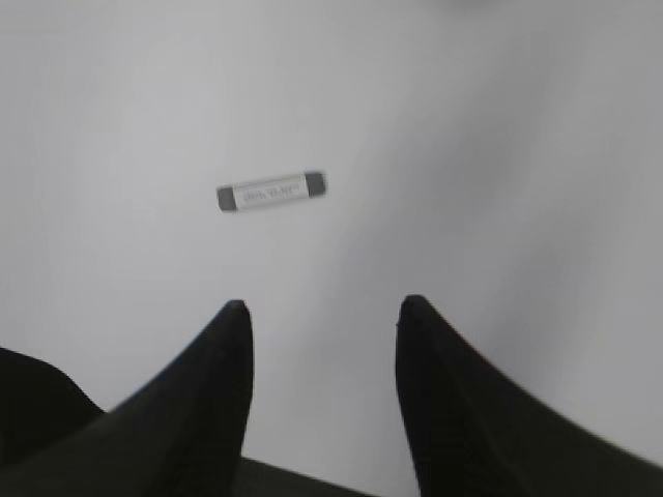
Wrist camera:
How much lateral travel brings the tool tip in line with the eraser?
Left: 1.2 inches.

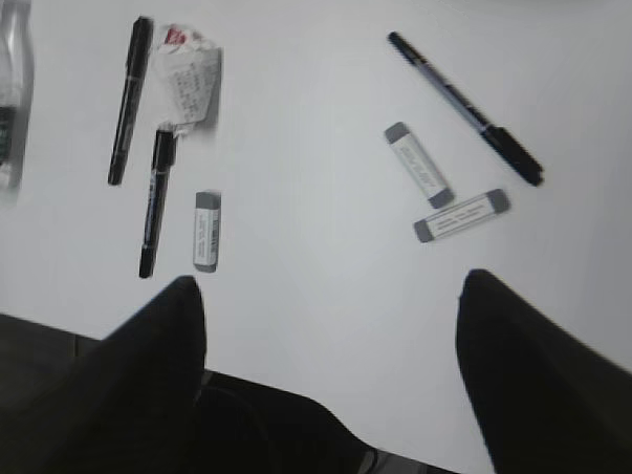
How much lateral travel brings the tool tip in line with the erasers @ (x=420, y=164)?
Right: 2.5 inches.

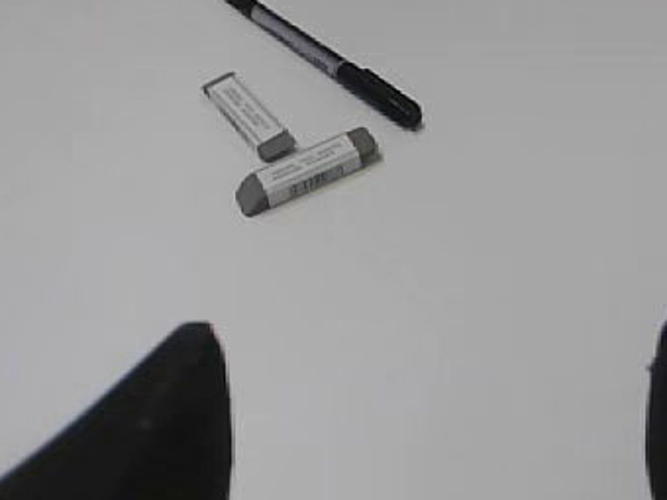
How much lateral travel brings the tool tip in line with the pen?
Left: 2.0 inches.

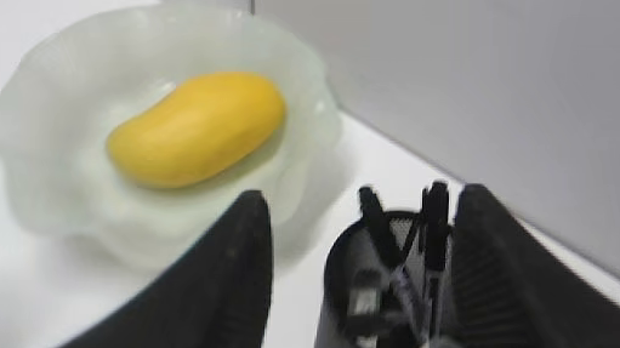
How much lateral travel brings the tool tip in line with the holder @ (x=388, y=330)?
Right: 0.4 inches.

